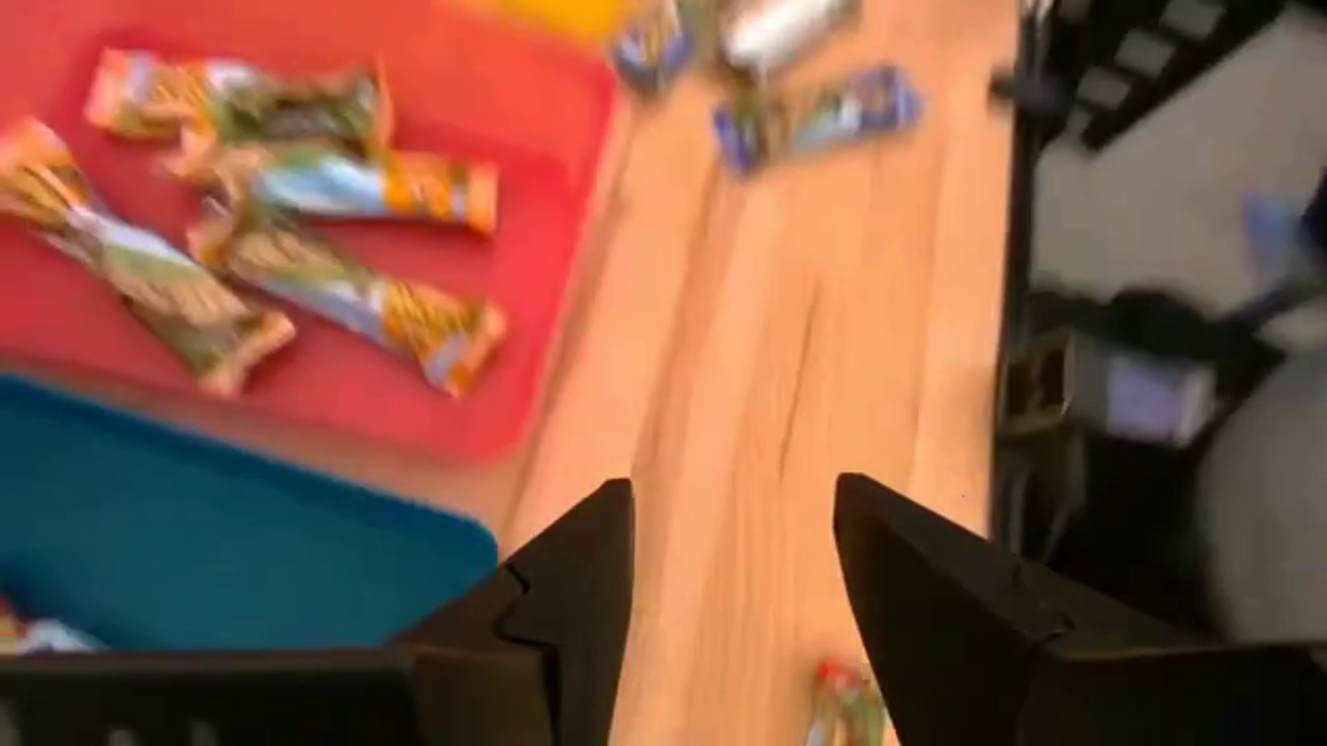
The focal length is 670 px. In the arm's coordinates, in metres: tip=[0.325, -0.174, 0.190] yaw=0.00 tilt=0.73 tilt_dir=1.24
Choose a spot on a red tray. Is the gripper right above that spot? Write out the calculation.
Red tray: pixel (504, 96)
Where the gripper would land: (567, 568)
Gap right in the image: about -0.044 m
Gap up in the image: about 0.227 m
Image right, in the arm's axes = (cos(yaw), sin(yaw)) = (cos(0.00), sin(0.00)) = (1.000, 0.000)
Image up, in the arm's axes = (-sin(yaw), cos(yaw)) = (0.000, 1.000)
Move = gap right * image right + gap up * image up = -0.044 * (1.000, 0.000) + 0.227 * (0.000, 1.000) = (-0.044, 0.227) m
New position = tip + move = (0.325, -0.174) + (-0.044, 0.227) = (0.281, 0.053) m
Distance to move = sqrt((-0.044)^2 + 0.227^2) = 0.231 m
Lined up (within 0.02 m)? 0.231 >= 0.02, so no
